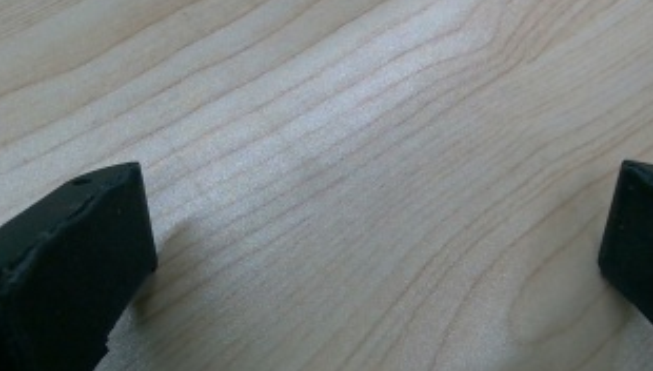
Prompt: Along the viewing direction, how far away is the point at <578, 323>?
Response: The point at <578, 323> sits about 0.089 meters away.

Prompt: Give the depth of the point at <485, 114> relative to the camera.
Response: Around 0.107 meters.

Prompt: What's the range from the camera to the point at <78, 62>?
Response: About 0.116 meters from the camera.

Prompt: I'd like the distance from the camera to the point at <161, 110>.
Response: Approximately 0.110 meters.

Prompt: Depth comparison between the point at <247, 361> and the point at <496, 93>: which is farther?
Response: Farther: the point at <496, 93>

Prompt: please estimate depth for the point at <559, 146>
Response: It's 0.104 meters away.

